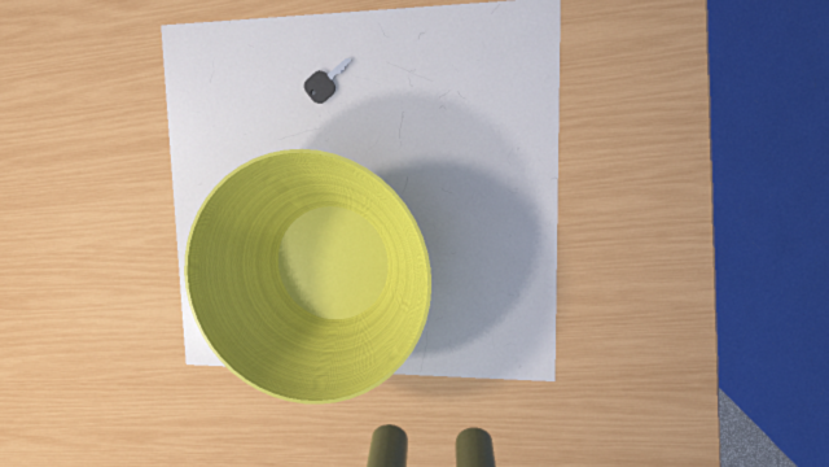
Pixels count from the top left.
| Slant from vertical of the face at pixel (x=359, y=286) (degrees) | 90 |
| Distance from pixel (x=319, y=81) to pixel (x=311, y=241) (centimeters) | 13 |
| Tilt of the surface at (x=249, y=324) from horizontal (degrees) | 57 |
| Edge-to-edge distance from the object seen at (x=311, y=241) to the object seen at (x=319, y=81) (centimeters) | 6 |
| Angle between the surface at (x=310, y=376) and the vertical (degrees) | 30 |
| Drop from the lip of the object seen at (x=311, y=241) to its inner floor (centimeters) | 6 |
